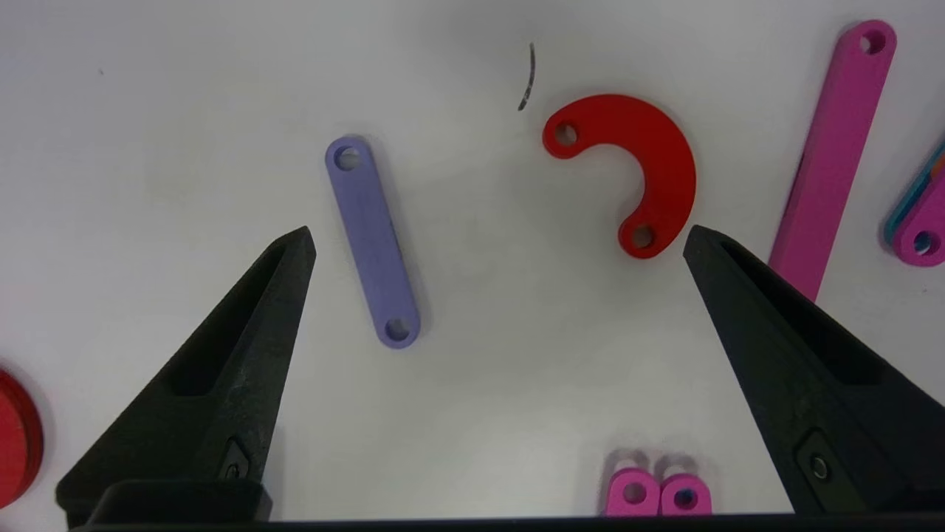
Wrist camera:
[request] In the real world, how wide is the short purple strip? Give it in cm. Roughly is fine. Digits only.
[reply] 2
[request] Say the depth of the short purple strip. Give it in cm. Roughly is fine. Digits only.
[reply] 19
